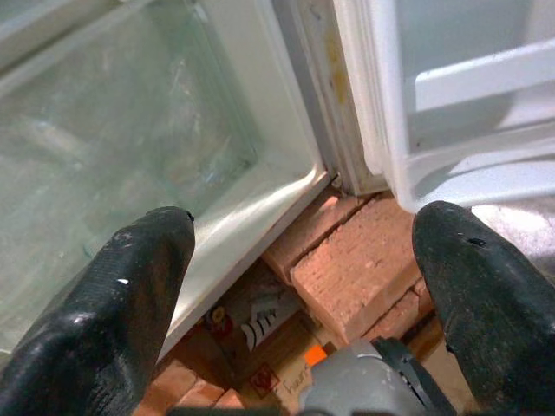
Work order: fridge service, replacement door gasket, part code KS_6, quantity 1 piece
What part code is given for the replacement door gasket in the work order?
KS_6
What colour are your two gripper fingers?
Black
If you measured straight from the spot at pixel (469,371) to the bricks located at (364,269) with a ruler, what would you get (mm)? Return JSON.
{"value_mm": 323}
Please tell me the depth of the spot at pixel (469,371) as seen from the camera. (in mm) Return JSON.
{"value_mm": 75}
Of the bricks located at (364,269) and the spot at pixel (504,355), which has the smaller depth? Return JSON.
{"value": "spot at pixel (504,355)"}
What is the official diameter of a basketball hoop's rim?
18 inches (about 46 cm)
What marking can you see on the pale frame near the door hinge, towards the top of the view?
There are yellowish-brown stains on the pale frame.
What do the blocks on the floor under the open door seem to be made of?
Fired clay brick
